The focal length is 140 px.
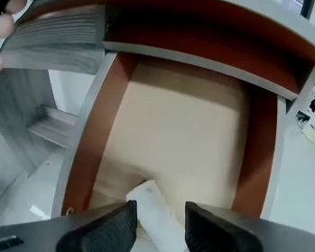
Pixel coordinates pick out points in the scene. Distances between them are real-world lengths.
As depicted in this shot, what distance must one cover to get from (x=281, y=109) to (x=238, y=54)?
71 mm

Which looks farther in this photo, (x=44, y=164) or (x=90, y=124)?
(x=44, y=164)

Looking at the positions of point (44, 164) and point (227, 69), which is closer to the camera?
point (227, 69)

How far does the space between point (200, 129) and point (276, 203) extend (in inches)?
43.69

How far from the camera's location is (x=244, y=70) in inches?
4.14

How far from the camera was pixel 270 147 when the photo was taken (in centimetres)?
10.8

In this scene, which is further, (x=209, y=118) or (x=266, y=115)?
(x=209, y=118)

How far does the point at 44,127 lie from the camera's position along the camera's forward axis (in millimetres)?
569

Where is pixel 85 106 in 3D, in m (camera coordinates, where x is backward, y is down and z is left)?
(-0.120, -0.018, 0.068)

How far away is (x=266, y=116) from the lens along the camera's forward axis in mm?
128

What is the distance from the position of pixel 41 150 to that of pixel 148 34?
33.49 inches

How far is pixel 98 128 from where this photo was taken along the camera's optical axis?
14.1 cm

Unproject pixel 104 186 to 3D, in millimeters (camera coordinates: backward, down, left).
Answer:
(-157, 76, 68)

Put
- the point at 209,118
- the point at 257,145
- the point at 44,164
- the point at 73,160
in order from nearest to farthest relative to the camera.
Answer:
the point at 73,160 < the point at 257,145 < the point at 209,118 < the point at 44,164

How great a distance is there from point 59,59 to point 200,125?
0.202 meters

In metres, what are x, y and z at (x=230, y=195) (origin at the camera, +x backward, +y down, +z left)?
(-0.146, 0.086, -0.091)

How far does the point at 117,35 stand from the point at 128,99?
0.081 metres

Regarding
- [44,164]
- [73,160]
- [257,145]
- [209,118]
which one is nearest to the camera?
[73,160]

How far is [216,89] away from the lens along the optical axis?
17.8cm

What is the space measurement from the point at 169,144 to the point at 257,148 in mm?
103

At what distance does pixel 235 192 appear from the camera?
0.146 meters

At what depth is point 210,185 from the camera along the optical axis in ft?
0.492

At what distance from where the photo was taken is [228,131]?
0.164m
